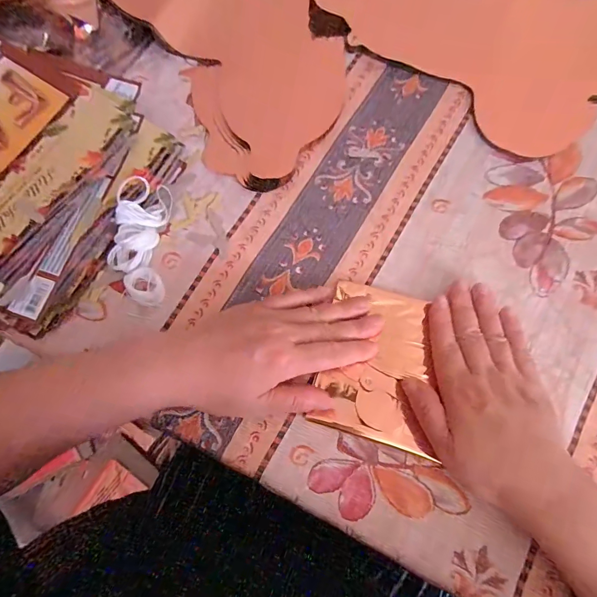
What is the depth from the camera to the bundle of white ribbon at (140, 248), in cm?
29.7
